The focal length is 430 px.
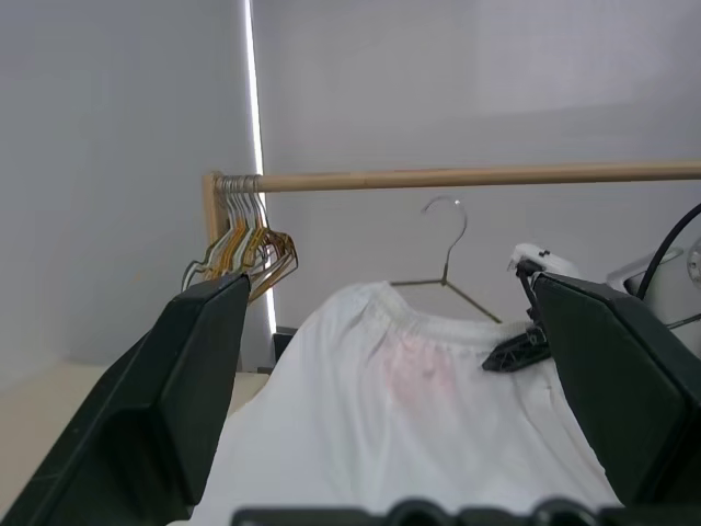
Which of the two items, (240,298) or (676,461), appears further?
(240,298)

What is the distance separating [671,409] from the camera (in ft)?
0.20

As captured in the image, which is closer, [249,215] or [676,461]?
[676,461]

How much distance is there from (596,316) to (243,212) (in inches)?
28.48

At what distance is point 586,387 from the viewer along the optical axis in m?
0.08

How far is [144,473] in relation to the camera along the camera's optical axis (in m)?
0.06

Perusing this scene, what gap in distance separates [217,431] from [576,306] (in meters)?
0.08

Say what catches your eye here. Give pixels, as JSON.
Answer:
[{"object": "thin wire hanger", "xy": [444, 281]}]

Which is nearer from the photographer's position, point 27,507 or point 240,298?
point 27,507

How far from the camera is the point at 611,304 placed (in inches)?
3.03

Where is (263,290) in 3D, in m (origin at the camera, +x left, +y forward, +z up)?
(0.146, 0.750, -0.047)

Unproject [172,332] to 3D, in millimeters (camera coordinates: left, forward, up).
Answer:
(29, 71, -11)

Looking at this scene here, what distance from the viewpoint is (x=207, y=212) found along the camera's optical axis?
75.8 cm

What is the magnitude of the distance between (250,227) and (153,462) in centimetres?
71.6

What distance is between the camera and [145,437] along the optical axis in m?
0.06

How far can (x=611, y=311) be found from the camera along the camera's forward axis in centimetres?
7.6

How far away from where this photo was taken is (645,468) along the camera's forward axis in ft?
0.22

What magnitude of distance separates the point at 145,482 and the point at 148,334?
2.2cm
